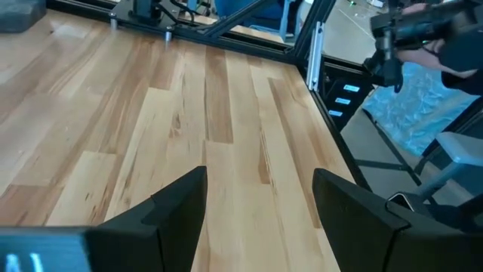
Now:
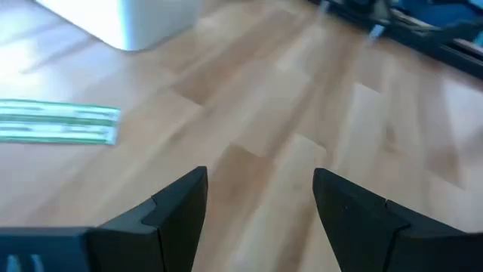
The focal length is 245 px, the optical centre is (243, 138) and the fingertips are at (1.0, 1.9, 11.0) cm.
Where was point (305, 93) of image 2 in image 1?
[95, 112]
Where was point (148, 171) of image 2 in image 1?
out of view
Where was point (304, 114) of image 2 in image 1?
[93, 131]
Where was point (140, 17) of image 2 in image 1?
out of view
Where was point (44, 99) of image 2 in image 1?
out of view
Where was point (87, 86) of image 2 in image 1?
out of view
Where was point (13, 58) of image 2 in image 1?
out of view
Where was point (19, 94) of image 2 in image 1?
out of view
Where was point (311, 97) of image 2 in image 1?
[100, 114]
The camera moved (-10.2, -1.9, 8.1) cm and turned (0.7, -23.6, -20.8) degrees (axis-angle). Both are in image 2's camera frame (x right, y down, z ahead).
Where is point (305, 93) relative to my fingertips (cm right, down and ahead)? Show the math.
Match in image 1: (95, 112)
Lens distortion: small
With the camera's turn undone = (95, 112) rotated by (-0.7, 23.6, 20.8) degrees = (224, 91)
Disparity in x = 224 - 305 = -81 px
Pixels from centre = 224 - 243 = -19 px
Depth = (focal length * move right - pixels from centre * move ahead) / disparity = (245 * (-10.2) - (-19) * 8.1) / (-81) = (-2499 - (-153.9)) / (-81) = -2345.1 / (-81) = 29.0 cm
Right of the camera = (x - centre x) * depth / focal length = (305 - 243) * 29.0 / 245 = 7.3 cm
Down from the camera = (y - centre y) * depth / focal length = (93 - 138) * 29.0 / 245 = -5.3 cm
Offset = (right, down, depth) - fingertips = (7.3, -5.3, 29.0) - (1.0, 1.9, 11.0) = (6.3, -7.2, 18.0) cm
Between the fingers? no
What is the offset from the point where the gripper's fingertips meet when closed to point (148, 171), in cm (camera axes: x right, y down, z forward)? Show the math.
Match in image 1: out of view, so can't triangulate
Estimated depth: about 17.7 cm
Right of the camera = (x - centre x) * depth / focal length = (148 - 243) * 17.7 / 245 = -6.9 cm
Down from the camera = (y - centre y) * depth / focal length = (171 - 138) * 17.7 / 245 = 2.4 cm
Offset = (right, down, depth) - fingertips = (-6.9, 2.4, 17.7) - (1.0, 1.9, 11.0) = (-7.9, 0.5, 6.7) cm
Between the fingers? no
